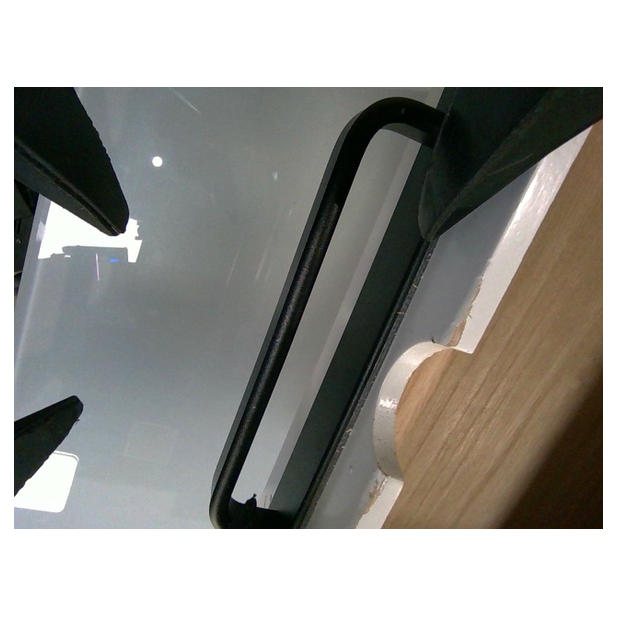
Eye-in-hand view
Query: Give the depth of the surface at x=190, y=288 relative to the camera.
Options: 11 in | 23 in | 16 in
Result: 11 in
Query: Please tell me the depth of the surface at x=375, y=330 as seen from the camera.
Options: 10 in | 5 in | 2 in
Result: 5 in
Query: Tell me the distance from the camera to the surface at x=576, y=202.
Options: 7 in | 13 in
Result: 7 in
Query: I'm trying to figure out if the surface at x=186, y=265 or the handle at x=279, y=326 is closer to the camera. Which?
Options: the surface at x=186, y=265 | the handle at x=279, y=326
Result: the handle at x=279, y=326
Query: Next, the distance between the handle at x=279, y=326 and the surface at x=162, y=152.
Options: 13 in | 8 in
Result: 8 in
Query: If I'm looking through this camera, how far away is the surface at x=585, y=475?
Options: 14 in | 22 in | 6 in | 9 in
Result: 9 in
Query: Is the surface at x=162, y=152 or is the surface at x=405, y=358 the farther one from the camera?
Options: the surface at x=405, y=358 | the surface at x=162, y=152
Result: the surface at x=162, y=152
